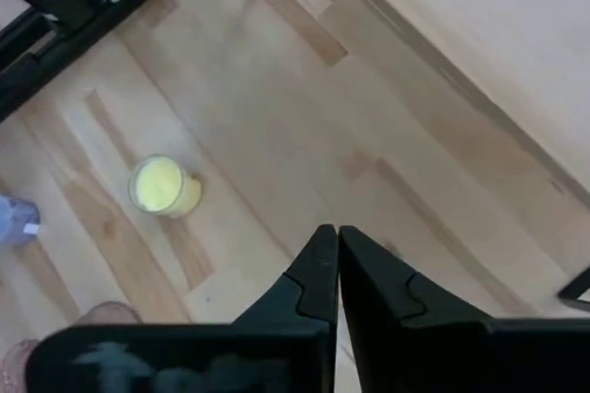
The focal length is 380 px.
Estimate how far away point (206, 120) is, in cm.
37.2
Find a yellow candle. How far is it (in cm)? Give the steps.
Position in the image: (163, 189)
Edges: (136, 167), (188, 211)
Span in the image = √((188 − 136)² + (211 − 167)²) = 68 px
Actual span ≈ 5.9 cm
Depth = focal length × actual span ÷ span in the image = 380 × 5.9 ÷ 68 = 33.0 cm
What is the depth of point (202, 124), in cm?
37.2
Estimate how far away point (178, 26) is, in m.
0.399
